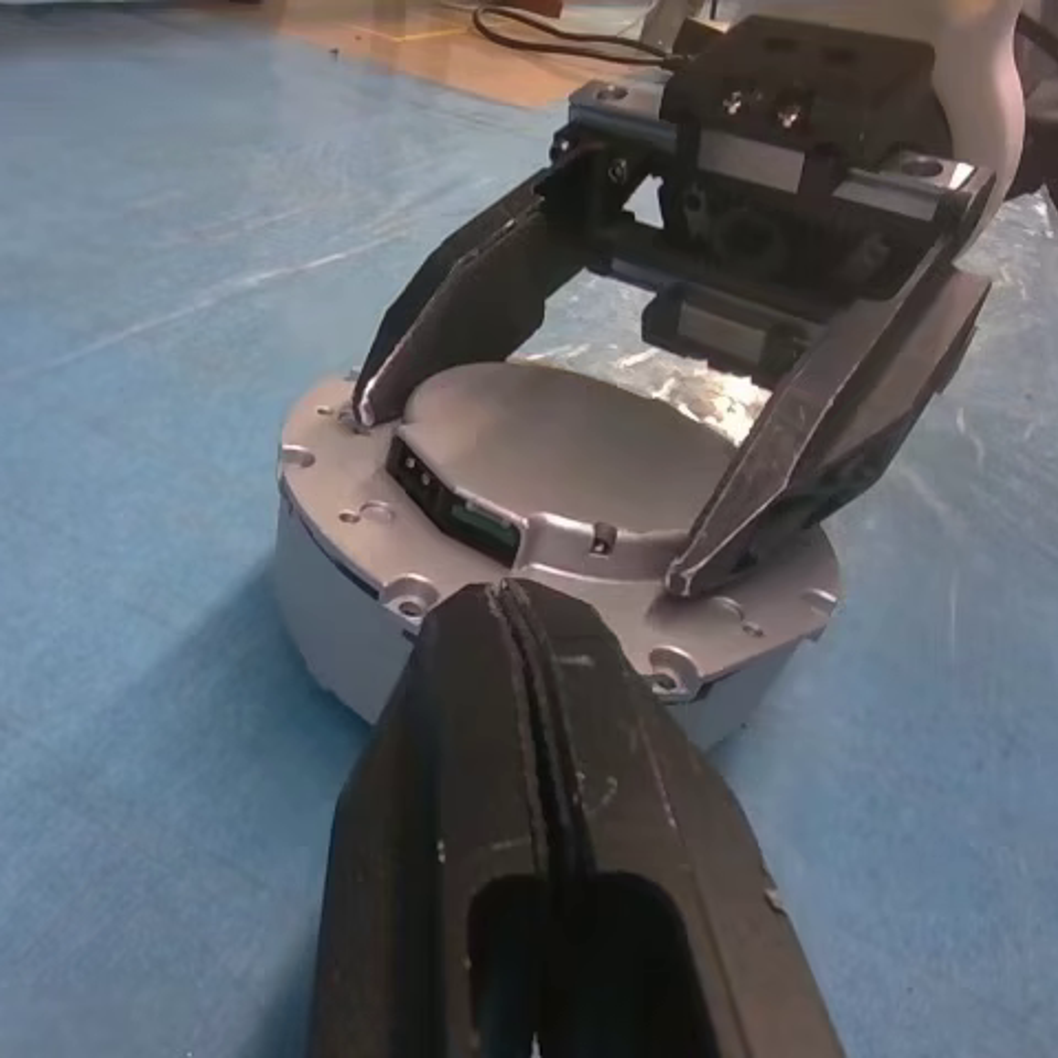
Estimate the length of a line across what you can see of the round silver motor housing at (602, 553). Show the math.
Real size ≈ 8.6 cm
Edge pixels: (278, 528), (838, 572)
Size in the image = √((838 - 278)² + (572 - 528)²) = 562 px
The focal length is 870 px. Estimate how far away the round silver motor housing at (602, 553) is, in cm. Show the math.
Depth = focal length · real size / size in the image = 870 · 8.6 / 562 = 13.3 cm
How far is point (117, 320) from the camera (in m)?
0.249
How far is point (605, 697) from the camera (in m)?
0.071
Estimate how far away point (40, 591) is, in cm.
15.9
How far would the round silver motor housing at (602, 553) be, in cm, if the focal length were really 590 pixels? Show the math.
Depth = focal length · real size / size in the image = 590 · 8.6 / 562 = 9.0 cm
